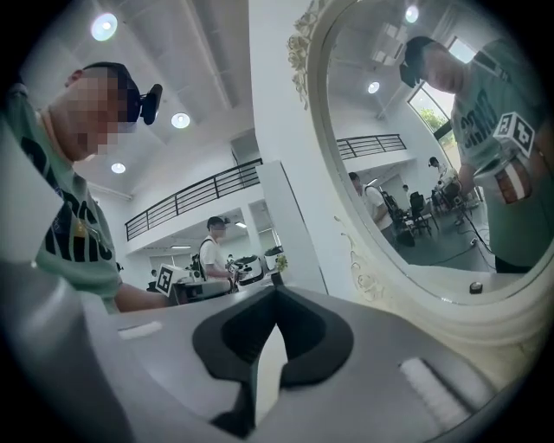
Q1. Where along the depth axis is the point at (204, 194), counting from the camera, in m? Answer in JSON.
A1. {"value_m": 3.56}

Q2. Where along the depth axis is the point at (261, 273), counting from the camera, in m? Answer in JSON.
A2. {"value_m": 2.36}

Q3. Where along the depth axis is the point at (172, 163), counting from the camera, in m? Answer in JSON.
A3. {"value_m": 3.65}

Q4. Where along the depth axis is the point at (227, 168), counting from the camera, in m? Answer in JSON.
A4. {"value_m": 3.68}

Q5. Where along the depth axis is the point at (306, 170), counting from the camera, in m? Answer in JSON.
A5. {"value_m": 0.55}

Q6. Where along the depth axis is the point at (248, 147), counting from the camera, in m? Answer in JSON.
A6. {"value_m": 3.98}

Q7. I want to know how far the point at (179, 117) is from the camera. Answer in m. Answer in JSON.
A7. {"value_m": 2.55}

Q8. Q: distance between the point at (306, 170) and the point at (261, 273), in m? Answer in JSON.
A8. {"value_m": 2.22}

